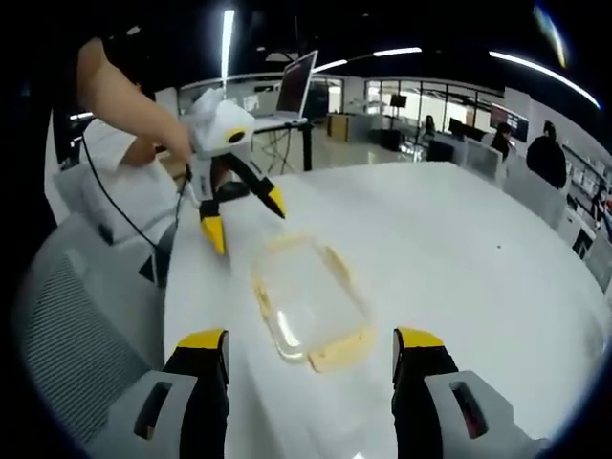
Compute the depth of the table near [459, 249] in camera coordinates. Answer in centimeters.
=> 29.9 cm
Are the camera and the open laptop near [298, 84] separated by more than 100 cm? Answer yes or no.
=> no
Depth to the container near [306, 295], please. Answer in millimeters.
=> 236 mm
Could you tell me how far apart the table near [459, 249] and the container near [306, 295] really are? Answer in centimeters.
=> 28.9 cm
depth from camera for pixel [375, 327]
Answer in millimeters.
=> 198 mm
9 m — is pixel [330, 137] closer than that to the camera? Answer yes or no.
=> yes
